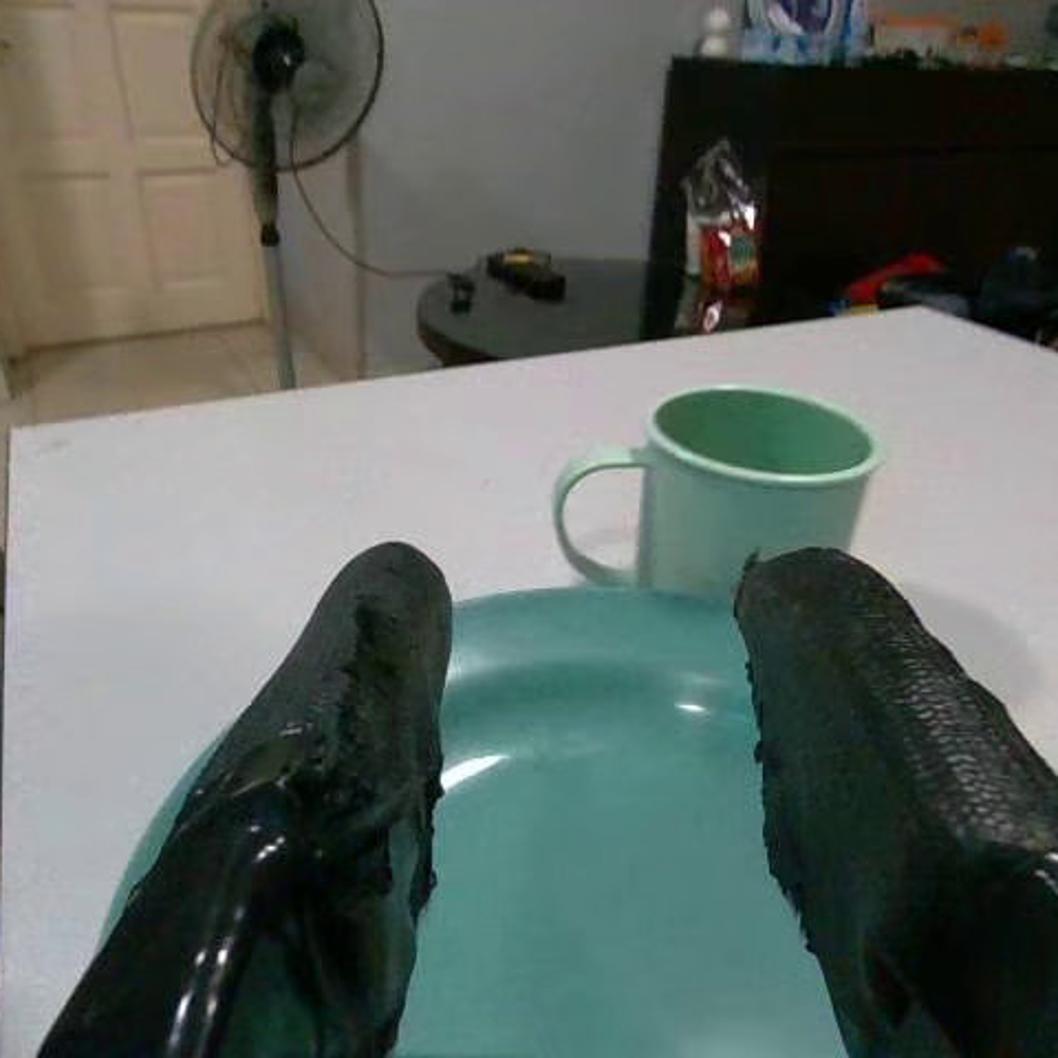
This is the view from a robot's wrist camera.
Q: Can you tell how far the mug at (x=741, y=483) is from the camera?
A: 28.3 centimeters
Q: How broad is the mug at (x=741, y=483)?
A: 10.0 centimeters
